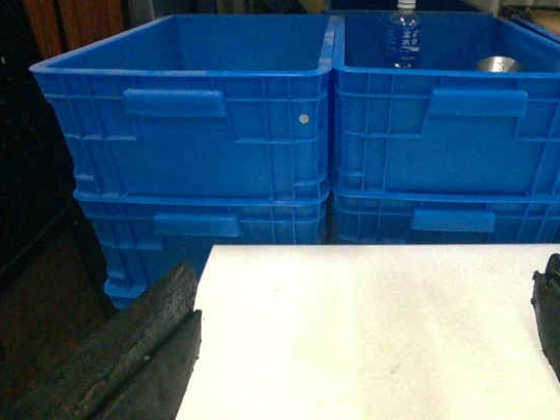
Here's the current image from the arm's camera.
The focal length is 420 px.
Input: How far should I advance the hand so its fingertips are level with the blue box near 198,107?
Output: ~32.3 cm
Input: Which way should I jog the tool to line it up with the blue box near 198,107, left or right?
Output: Left
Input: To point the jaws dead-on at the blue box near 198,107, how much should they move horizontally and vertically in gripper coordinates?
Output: 14.1 cm left, 7.5 cm down
